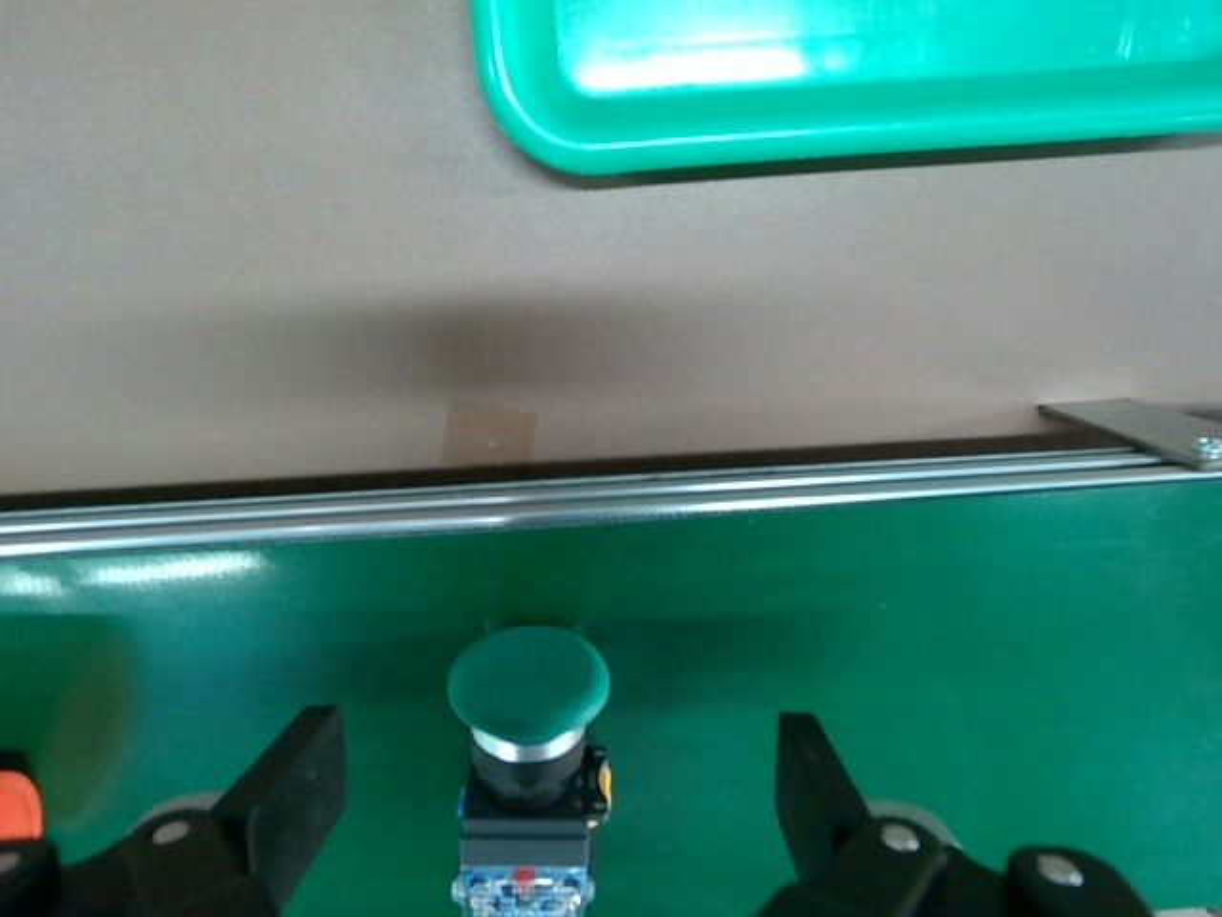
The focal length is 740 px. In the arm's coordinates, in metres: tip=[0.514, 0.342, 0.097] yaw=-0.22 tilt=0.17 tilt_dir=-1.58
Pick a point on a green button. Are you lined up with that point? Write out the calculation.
Green button: pixel (527, 686)
Spot straight below the gripper: (568, 680)
Offset right in the picture: about -0.010 m
Offset up in the picture: about -0.002 m
Picture right, in the arm's axes = (cos(yaw), sin(yaw)) = (cos(-0.22), sin(-0.22)) = (0.976, -0.218)
Picture up, in the arm's axes = (-sin(yaw), cos(yaw)) = (0.218, 0.976)
Move = offset right * picture right + offset up * picture up = -0.010 * (0.976, -0.218) + (-0.002) * (0.218, 0.976) = (-0.010, 0.000) m
New position = tip + move = (0.514, 0.342) + (-0.010, 0.000) = (0.504, 0.342) m
Distance to move = sqrt((-0.010)^2 + 0.000^2) = 0.010 m
Lined up (within 0.02 m)? 0.010 < 0.02, so yes
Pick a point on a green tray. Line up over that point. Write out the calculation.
Green tray: pixel (608, 85)
Spot straight below the gripper: (568, 680)
Offset right in the picture: about 0.015 m
Offset up in the picture: about 0.150 m
Picture right, in the arm's axes = (cos(yaw), sin(yaw)) = (cos(-0.22), sin(-0.22)) = (0.976, -0.218)
Picture up, in the arm's axes = (-sin(yaw), cos(yaw)) = (0.218, 0.976)
Move = offset right * picture right + offset up * picture up = 0.015 * (0.976, -0.218) + 0.150 * (0.218, 0.976) = (0.047, 0.143) m
New position = tip + move = (0.514, 0.342) + (0.047, 0.143) = (0.561, 0.485) m
Distance to move = sqrt(0.047^2 + 0.143^2) = 0.151 m
Lined up before moving (within 0.02 m)? 0.151 >= 0.02, so no
